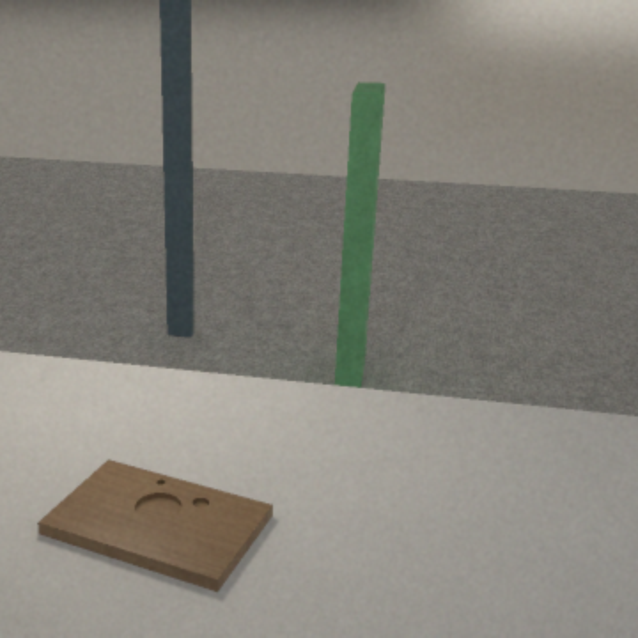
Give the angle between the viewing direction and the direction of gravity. 67°.
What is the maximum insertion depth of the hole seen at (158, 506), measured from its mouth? 7 millimeters.
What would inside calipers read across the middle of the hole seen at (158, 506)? 50 millimeters.
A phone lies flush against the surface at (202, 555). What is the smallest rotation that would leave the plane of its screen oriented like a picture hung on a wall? 90°.
